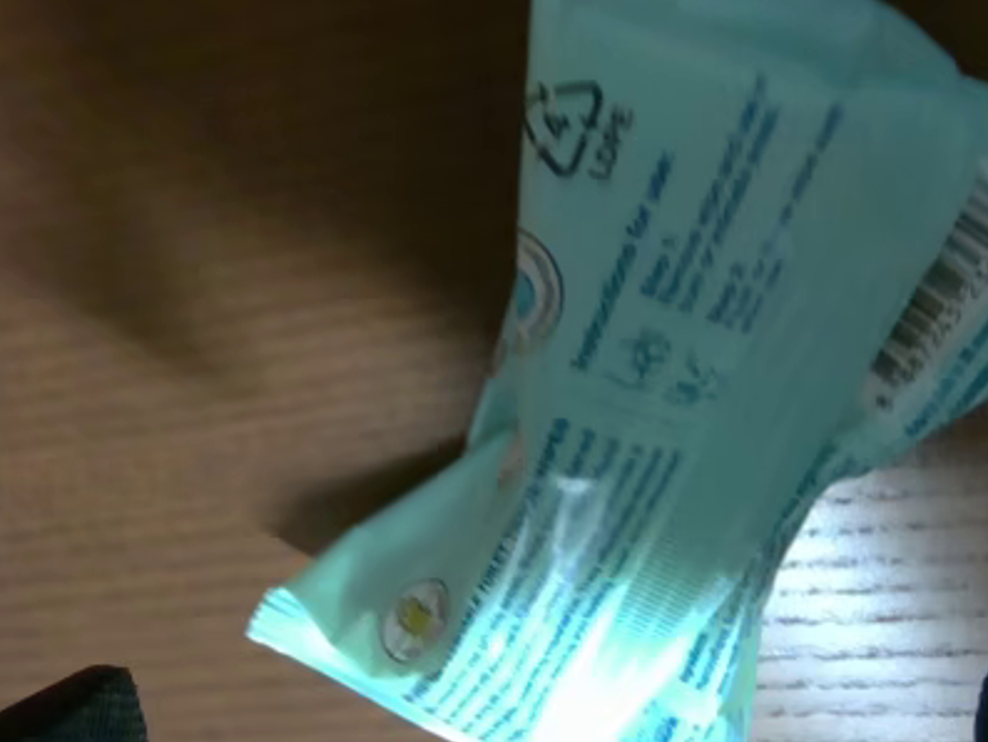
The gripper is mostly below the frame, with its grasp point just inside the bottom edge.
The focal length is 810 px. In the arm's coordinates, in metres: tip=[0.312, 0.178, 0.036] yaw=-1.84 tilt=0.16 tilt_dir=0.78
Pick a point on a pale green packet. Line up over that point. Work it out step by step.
Pale green packet: at (757, 145)
Going straight down, the gripper lands at: (528, 660)
Gap right in the picture ~ 0.022 m
Gap up in the picture ~ 0.063 m
Picture right, in the arm's axes = (cos(yaw), sin(yaw)) = (cos(-1.84), sin(-1.84)) = (-0.266, -0.964)
Picture up, in the arm's axes = (-sin(yaw), cos(yaw)) = (0.964, -0.266)
Move = gap right * picture right + gap up * picture up = 0.022 * (-0.266, -0.964) + 0.063 * (0.964, -0.266) = (0.055, -0.038) m
New position = tip + move = (0.312, 0.178) + (0.055, -0.038) = (0.367, 0.140) m
Distance to move = sqrt(0.055**2 + (-0.038)**2) = 0.067 m
Lined up before moving (within 0.02 m)? 0.067 >= 0.02, so no
